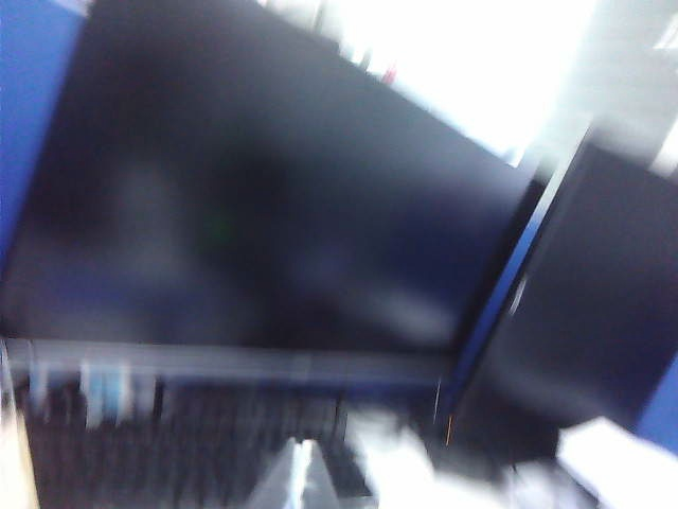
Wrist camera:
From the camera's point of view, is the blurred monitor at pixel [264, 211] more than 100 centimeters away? No.
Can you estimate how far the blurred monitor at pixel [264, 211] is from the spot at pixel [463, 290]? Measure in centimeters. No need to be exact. Around 35 centimeters.
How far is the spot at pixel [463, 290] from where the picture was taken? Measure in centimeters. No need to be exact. Around 70 centimeters.
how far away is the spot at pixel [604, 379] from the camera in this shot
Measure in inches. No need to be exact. Around 31 inches.
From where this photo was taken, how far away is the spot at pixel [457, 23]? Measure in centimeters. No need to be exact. Around 192 centimeters.
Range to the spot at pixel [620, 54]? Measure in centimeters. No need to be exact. Around 203 centimeters.
